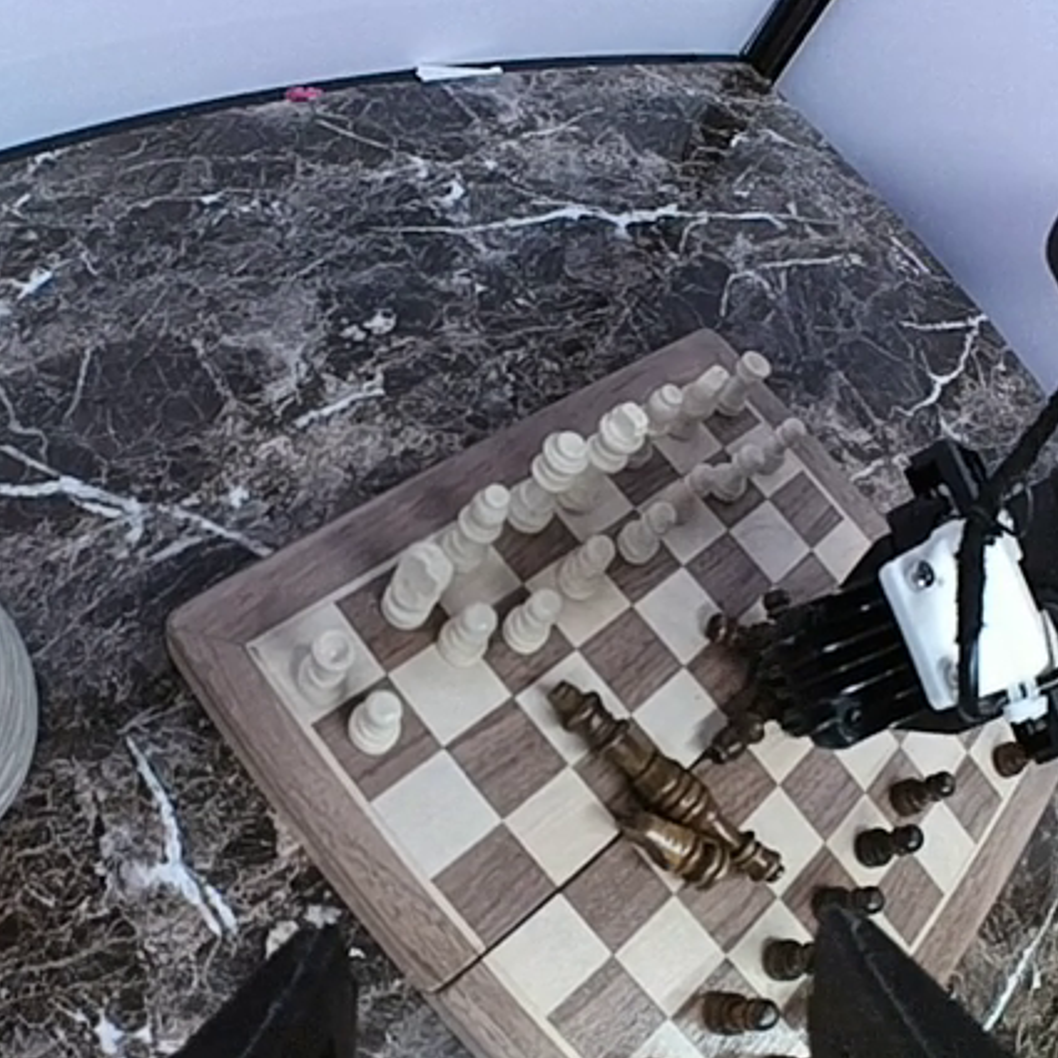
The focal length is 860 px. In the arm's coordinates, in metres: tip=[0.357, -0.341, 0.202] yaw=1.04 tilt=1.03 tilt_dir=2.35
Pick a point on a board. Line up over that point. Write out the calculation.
Board: at (471, 845)
Spot straight below the gripper: (355, 978)
Offset right in the image ≈ 0.030 m
Offset up in the image ≈ 0.044 m
Image right, in the arm's axes = (cos(yaw), sin(yaw)) = (cos(1.04), sin(1.04)) = (0.506, 0.862)
Image up, in the arm's axes = (-sin(yaw), cos(yaw)) = (-0.862, 0.506)
Move = offset right · image right + offset up · image up = 0.030 · (0.506, 0.862) + 0.044 · (-0.862, 0.506) = (-0.023, 0.048) m
Target = tip + move = (0.357, -0.341) + (-0.023, 0.048) = (0.334, -0.293) m
Distance to move = √((-0.023)² + 0.048²) = 0.053 m
Lined up already (within 0.02 m)? 0.053 ≥ 0.02, so no
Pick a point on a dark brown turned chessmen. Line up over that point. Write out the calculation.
Dark brown turned chessmen: at (909, 795)
Spot straight below the gripper: (355, 978)
Offset right in the image ≈ 0.205 m
Offset up in the image ≈ 0.065 m
Image right, in the arm's axes = (cos(yaw), sin(yaw)) = (cos(1.04), sin(1.04)) = (0.506, 0.862)
Image up, in the arm's axes = (-sin(yaw), cos(yaw)) = (-0.862, 0.506)
Move = offset right · image right + offset up · image up = 0.205 · (0.506, 0.862) + 0.065 · (-0.862, 0.506) = (0.048, 0.210) m
Target = tip + move = (0.357, -0.341) + (0.048, 0.210) = (0.405, -0.131) m
Distance to move = √(0.048² + 0.210²) = 0.215 m
Lined up already (within 0.02 m)? 0.215 ≥ 0.02, so no
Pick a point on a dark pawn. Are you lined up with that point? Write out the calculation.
Dark pawn: at (730, 1014)
Spot straight below the gripper: (355, 978)
Offset right in the image ≈ 0.114 m
Offset up in the image ≈ -0.013 m
Image right, in the arm's axes = (cos(yaw), sin(yaw)) = (cos(1.04), sin(1.04)) = (0.506, 0.862)
Image up, in the arm's axes = (-sin(yaw), cos(yaw)) = (-0.862, 0.506)
Move = offset right · image right + offset up · image up = 0.114 · (0.506, 0.862) + (-0.013) · (-0.862, 0.506) = (0.069, 0.092) m
Target = tip + move = (0.357, -0.341) + (0.069, 0.092) = (0.426, -0.249) m
Distance to move = √(0.069² + 0.092²) = 0.115 m
Lined up (within 0.02 m)? 0.115 ≥ 0.02, so no
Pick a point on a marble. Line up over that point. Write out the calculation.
Marble: at (140, 354)
Spot straight below the gripper: (355, 978)
Offset right in the image ≈ -0.114 m
Offset up in the image ≈ 0.223 m
Image right, in the arm's axes = (cos(yaw), sin(yaw)) = (cos(1.04), sin(1.04)) = (0.506, 0.862)
Image up, in the arm's axes = (-sin(yaw), cos(yaw)) = (-0.862, 0.506)
Move = offset right · image right + offset up · image up = -0.114 · (0.506, 0.862) + 0.223 · (-0.862, 0.506) = (-0.250, 0.015) m
Target = tip + move = (0.357, -0.341) + (-0.250, 0.015) = (0.107, -0.326) m
Distance to move = √((-0.250)² + 0.015²) = 0.250 m
Lined up already (within 0.02 m)? 0.250 ≥ 0.02, so no
